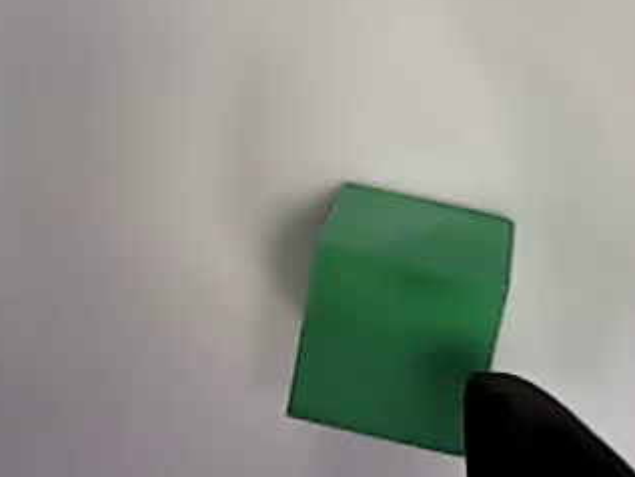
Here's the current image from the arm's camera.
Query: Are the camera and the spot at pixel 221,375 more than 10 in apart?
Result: No
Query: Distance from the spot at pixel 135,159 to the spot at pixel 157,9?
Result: 0.8 in
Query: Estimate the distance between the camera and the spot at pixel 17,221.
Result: 5.8 in
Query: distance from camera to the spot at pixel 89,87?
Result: 5.5 in
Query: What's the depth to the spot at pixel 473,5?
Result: 5.0 in
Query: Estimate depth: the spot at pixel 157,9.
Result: 5.3 in
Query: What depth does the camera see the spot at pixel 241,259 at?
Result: 5.7 in
